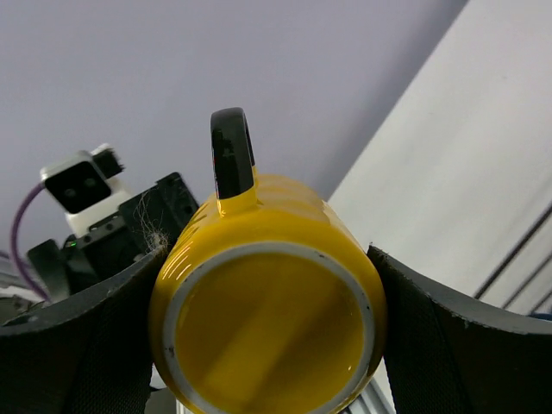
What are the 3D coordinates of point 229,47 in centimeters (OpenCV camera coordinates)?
(-8.3, -29.8, 62.5)

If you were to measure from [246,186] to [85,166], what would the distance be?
0.229 m

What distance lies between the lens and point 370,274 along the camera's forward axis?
0.342 feet

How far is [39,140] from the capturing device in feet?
1.995

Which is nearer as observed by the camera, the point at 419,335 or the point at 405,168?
the point at 419,335

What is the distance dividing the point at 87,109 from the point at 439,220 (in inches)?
24.82

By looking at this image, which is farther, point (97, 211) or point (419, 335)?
point (97, 211)

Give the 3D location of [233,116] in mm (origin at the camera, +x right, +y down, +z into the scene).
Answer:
(-15, -33, 121)

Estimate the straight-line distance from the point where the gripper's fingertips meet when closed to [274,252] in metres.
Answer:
0.047

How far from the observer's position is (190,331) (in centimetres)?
10.7

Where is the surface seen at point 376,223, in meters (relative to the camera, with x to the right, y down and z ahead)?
(0.187, 0.029, 0.616)

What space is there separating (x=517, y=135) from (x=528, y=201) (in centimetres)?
10.3

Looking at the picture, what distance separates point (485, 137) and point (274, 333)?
52.5 centimetres

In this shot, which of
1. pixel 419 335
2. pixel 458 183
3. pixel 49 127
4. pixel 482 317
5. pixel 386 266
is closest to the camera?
pixel 482 317

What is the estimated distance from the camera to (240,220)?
0.351ft

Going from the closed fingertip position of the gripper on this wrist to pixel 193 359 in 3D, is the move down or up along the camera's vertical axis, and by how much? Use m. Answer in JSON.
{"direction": "down", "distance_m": 0.028}

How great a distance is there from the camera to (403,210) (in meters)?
0.576

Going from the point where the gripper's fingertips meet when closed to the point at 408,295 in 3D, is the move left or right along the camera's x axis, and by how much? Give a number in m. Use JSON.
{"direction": "right", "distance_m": 0.042}

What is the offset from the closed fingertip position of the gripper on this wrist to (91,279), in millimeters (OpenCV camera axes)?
(-151, 39, 131)

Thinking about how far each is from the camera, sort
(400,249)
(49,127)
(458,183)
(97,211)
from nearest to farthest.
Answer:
(97,211) < (458,183) < (400,249) < (49,127)

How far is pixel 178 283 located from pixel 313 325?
4.5 centimetres

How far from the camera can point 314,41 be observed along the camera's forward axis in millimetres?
661

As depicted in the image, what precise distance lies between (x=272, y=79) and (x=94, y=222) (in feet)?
1.599

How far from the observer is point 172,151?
26.88 inches

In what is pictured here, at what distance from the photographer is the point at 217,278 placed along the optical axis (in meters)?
0.106

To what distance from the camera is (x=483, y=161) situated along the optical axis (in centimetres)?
48.8

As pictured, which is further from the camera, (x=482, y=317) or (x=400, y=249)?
(x=400, y=249)
